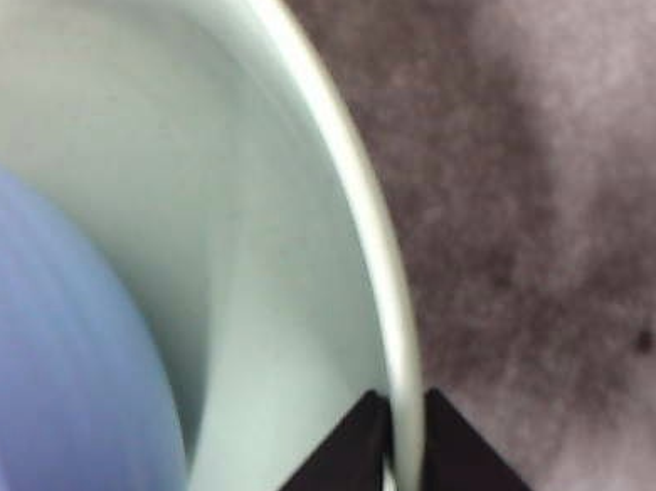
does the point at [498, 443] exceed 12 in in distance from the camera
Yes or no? No.
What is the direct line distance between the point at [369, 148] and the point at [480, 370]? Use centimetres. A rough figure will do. 4 cm.
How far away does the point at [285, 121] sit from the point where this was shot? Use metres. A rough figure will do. 0.13 m.
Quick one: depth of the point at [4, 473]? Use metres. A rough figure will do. 0.09 m.
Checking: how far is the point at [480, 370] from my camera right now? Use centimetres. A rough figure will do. 13 cm.
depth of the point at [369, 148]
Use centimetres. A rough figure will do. 13 cm.
